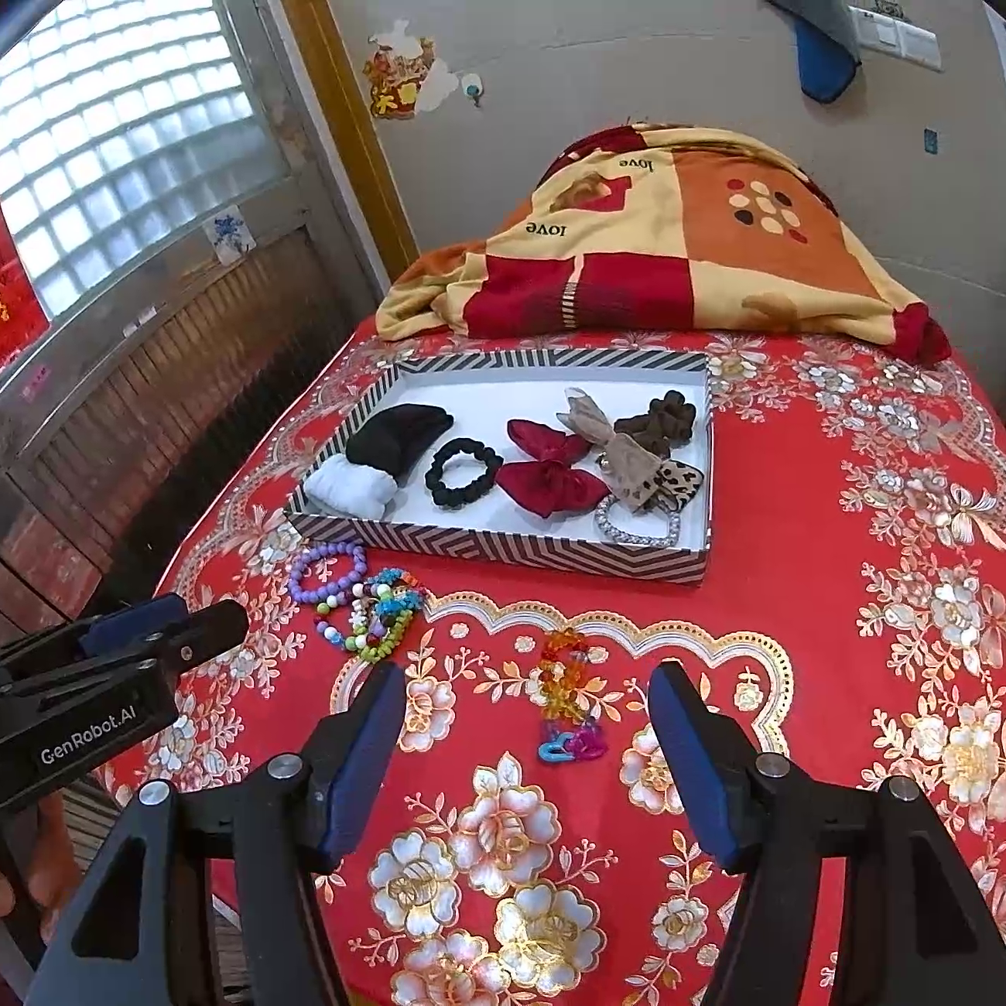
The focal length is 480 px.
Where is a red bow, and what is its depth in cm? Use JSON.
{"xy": [547, 484], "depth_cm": 33.2}
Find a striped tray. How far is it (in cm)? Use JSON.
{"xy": [680, 563], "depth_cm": 26.9}
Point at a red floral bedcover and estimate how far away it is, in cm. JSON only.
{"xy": [878, 616], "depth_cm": 23.8}
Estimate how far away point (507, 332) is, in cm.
52.5
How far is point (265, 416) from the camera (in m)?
0.66
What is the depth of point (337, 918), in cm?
19.8
